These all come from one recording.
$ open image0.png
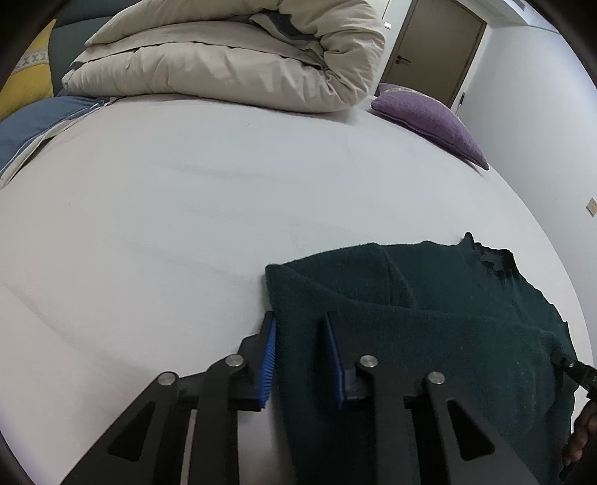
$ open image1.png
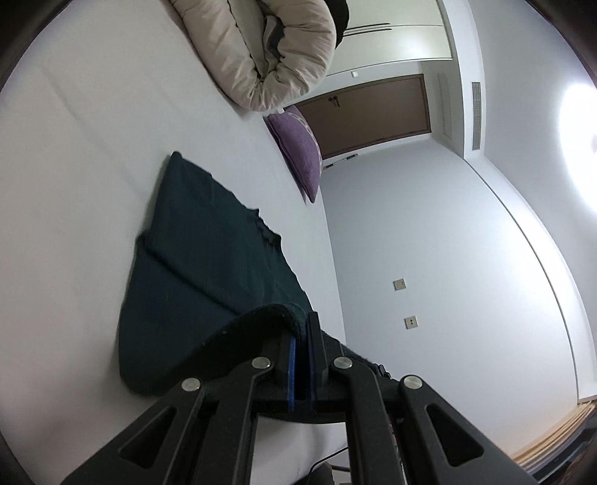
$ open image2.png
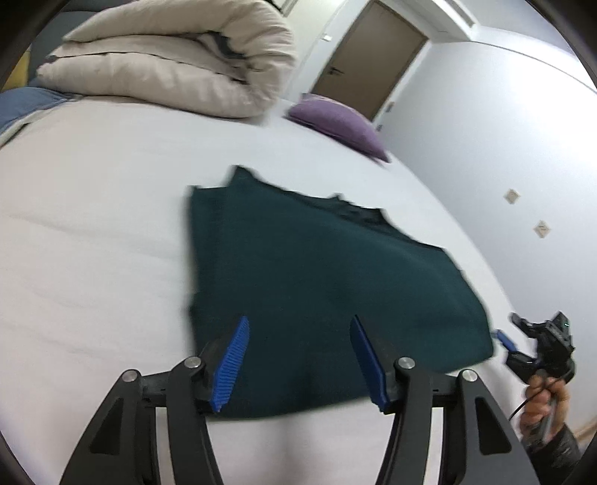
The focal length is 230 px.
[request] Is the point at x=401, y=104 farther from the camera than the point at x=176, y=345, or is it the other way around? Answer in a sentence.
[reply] That would be the point at x=401, y=104.
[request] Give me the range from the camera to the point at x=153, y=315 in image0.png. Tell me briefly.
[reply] Estimated at 10.7 centimeters.
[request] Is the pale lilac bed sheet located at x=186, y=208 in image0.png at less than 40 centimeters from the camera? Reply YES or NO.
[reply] YES
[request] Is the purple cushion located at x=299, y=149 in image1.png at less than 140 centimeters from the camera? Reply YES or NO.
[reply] YES
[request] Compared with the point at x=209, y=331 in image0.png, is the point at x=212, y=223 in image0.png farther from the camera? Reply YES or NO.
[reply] YES
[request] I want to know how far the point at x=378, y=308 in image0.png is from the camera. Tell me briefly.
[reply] About 12.7 centimeters.
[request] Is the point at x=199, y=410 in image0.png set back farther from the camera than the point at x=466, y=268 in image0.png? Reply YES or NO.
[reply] NO
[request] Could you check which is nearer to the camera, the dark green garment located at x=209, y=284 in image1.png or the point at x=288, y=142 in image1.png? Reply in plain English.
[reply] Looks like the dark green garment located at x=209, y=284 in image1.png.
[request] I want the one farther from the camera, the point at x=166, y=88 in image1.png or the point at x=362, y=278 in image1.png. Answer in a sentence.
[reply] The point at x=362, y=278 in image1.png is further away.
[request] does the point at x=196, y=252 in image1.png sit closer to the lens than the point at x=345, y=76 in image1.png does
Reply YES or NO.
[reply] YES
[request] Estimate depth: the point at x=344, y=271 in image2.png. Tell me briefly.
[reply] About 23.6 centimeters.
